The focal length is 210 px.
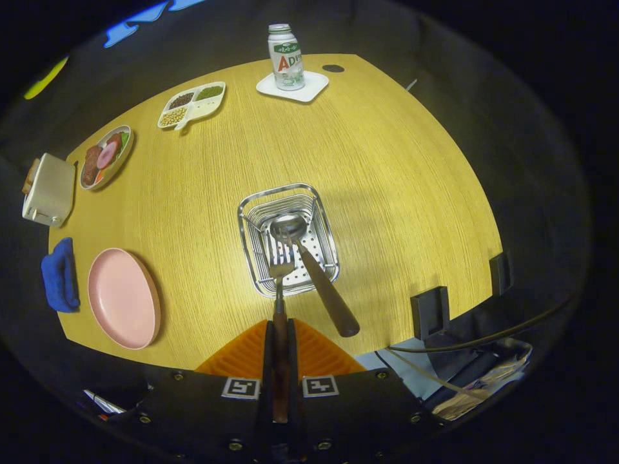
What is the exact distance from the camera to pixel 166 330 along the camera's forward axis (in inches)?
9.33

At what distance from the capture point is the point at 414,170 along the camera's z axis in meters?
0.298

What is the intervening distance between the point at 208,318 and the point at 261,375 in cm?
22.5

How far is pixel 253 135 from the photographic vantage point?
311mm

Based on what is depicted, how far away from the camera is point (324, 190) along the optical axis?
28.8cm

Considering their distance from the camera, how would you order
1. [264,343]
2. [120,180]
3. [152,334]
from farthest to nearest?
[120,180]
[152,334]
[264,343]

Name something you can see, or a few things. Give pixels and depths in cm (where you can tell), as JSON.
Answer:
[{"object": "white coaster", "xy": [313, 85], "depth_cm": 33.4}, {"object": "blue cloth", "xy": [59, 275]}, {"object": "wire cutlery holder", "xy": [315, 205]}, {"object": "spoon", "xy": [308, 260]}, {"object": "pink plate", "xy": [123, 298], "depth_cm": 23.7}, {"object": "fork", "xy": [280, 270]}]

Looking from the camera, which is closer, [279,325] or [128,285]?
[279,325]

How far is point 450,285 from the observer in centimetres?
25.8

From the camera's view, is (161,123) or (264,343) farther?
(161,123)

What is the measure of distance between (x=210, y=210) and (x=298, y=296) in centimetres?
19.0

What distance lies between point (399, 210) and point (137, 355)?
55.5cm

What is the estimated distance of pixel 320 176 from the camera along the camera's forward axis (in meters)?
0.293

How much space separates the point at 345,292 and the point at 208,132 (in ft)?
1.279

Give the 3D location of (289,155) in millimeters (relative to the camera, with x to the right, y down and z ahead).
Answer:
(-28, -136, 301)

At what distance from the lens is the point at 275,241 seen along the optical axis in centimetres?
25.4

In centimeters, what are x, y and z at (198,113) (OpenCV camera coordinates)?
(-22.0, -28.9, 31.8)

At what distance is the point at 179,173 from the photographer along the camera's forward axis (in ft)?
0.975
